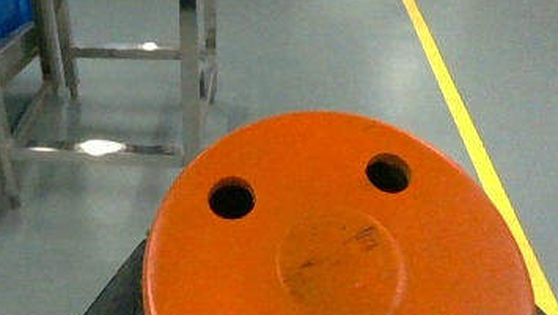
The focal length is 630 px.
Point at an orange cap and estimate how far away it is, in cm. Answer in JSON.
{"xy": [337, 287], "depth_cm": 6.8}
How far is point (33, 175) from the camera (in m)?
1.752
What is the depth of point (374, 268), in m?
0.069
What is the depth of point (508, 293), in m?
0.069
